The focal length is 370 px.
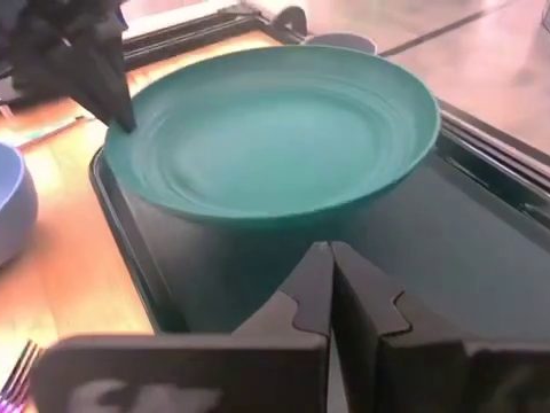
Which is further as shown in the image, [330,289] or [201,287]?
[201,287]

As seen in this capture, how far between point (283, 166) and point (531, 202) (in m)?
0.24

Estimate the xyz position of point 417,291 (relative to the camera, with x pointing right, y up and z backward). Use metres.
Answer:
(0.116, -0.069, -0.292)

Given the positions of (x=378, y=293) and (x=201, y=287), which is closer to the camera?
(x=378, y=293)

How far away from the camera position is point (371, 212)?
353 mm

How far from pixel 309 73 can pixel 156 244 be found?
21.7cm

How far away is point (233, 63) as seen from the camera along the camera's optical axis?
13.97 inches

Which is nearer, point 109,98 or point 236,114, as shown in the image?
point 109,98

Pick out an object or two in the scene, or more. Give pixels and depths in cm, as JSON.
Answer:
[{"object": "plate", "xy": [273, 126], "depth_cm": 33.7}]

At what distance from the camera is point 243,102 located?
352mm

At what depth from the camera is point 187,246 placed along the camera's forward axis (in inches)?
13.58

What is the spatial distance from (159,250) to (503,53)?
9.615ft

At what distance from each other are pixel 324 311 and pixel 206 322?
244mm

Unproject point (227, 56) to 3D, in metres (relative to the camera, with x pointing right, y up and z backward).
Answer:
(-0.045, 0.142, -0.353)

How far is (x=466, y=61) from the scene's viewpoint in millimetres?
2419

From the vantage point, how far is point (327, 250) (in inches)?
3.81

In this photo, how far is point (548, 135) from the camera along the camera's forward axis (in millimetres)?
1816

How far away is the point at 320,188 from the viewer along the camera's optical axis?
0.920 feet
